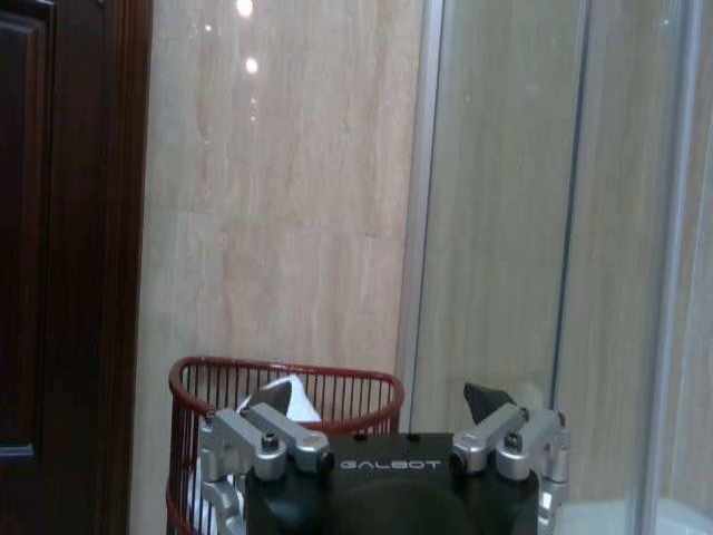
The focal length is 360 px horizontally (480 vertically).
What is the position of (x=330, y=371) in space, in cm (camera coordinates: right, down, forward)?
(-6.8, 13.5, 68.3)

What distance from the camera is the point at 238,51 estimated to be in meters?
0.653

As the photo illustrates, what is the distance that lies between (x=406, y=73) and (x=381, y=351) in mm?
421

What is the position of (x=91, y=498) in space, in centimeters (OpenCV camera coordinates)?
(-47.5, 28.7, 61.7)

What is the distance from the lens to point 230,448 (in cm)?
14.8

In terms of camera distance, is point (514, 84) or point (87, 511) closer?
point (514, 84)

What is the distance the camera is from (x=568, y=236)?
0.383 metres

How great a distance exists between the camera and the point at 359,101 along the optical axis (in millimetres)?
711

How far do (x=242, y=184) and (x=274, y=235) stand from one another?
0.298ft

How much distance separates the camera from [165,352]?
2.122 ft

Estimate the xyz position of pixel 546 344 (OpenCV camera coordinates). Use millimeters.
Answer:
(197, 57, 399)

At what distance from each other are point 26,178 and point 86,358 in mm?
273

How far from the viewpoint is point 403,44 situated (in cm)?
72.7

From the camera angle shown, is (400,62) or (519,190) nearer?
(519,190)

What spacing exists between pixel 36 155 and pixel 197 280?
36.0 centimetres

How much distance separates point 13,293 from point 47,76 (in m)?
0.311

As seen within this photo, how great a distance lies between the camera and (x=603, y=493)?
1.129 ft

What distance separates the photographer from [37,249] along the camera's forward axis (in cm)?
67.7

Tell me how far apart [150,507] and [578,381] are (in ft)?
2.334

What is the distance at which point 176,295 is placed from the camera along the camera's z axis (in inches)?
25.46

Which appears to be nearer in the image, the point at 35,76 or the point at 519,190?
the point at 519,190

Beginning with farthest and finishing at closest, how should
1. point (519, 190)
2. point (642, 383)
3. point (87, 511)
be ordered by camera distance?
point (87, 511) > point (519, 190) > point (642, 383)

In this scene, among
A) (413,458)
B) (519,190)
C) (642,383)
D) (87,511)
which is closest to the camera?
(413,458)
